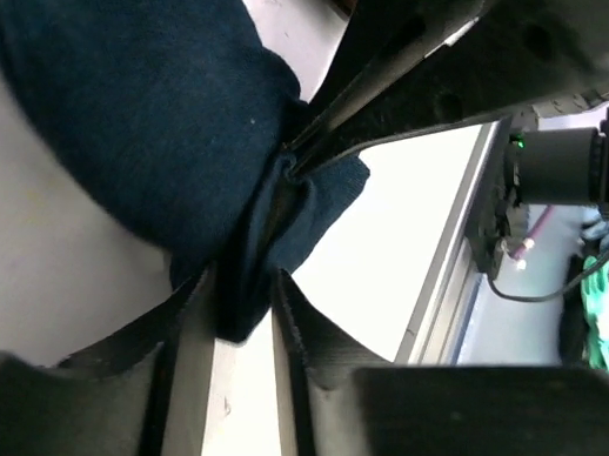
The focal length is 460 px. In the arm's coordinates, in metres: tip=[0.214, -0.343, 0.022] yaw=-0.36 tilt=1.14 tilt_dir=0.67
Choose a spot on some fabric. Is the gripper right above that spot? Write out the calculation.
Fabric: at (135, 62)
Going straight down, the gripper lands at: (242, 276)
Gap right in the picture ≈ -0.039 m
Gap up in the picture ≈ 0.059 m
Picture right, in the arm's axes = (cos(yaw), sin(yaw)) = (cos(-0.36), sin(-0.36)) = (0.936, -0.352)
Picture up, in the arm's axes = (-sin(yaw), cos(yaw)) = (0.352, 0.936)
Move = gap right × picture right + gap up × picture up = -0.039 × (0.936, -0.352) + 0.059 × (0.352, 0.936) = (-0.016, 0.069) m
Target = tip + move = (0.214, -0.343) + (-0.016, 0.069) = (0.198, -0.274) m
Length of the move = √((-0.016)² + 0.069²) = 0.071 m
Lined up (within 0.02 m)? 0.071 ≥ 0.02, so no
